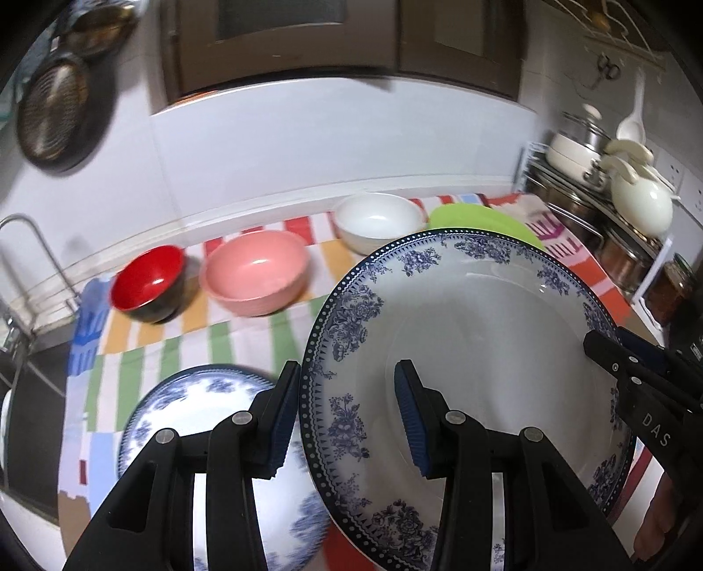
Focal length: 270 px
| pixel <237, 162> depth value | 0.317 metres |
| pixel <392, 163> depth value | 0.395 metres |
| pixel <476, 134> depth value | 0.388 metres |
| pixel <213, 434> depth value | 0.063 metres |
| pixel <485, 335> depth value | 0.126 metres |
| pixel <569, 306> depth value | 0.127 metres |
